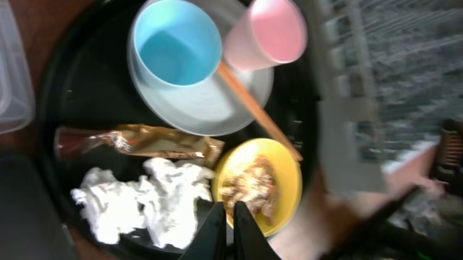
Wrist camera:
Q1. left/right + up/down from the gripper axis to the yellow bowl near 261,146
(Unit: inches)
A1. right: 1.5, down: 3.2

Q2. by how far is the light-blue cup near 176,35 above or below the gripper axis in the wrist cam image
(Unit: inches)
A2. up: 2.1

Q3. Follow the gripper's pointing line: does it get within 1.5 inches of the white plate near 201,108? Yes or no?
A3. No

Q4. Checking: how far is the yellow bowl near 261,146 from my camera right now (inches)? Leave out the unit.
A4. 12.1

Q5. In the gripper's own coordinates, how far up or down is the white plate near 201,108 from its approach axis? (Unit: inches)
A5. down: 1.4

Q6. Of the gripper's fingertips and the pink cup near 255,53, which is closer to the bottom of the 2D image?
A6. The gripper's fingertips

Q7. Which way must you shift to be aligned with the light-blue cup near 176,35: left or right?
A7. left

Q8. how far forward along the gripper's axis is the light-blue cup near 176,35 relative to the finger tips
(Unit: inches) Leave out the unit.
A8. 8.0

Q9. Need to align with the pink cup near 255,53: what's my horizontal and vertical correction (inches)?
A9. right: 1.0, up: 1.4

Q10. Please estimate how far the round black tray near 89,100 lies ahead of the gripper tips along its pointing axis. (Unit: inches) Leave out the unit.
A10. 6.4

